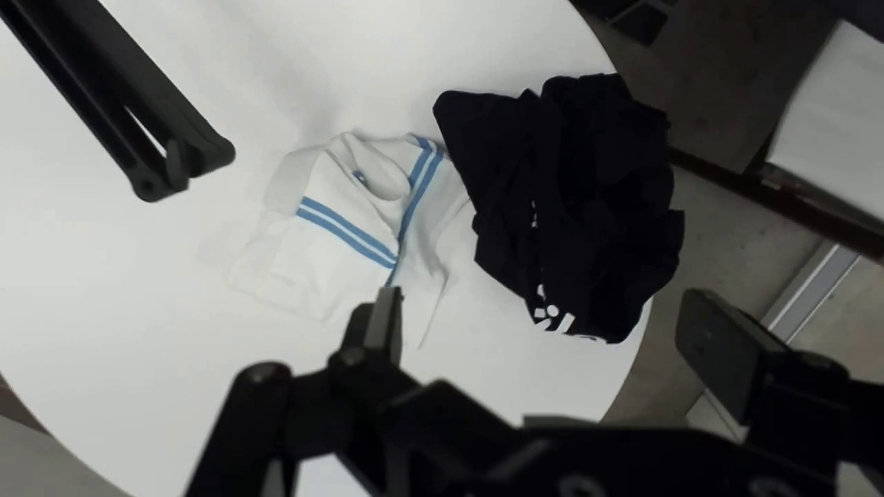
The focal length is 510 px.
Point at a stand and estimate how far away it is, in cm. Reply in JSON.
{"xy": [104, 76], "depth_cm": 35.0}
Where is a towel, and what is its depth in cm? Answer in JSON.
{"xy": [345, 255], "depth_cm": 59.7}
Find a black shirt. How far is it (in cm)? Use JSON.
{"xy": [579, 194], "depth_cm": 51.9}
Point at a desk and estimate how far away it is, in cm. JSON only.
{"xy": [104, 297], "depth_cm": 66.7}
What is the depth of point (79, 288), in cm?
66.6
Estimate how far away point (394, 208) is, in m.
0.53
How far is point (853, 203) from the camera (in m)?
0.85
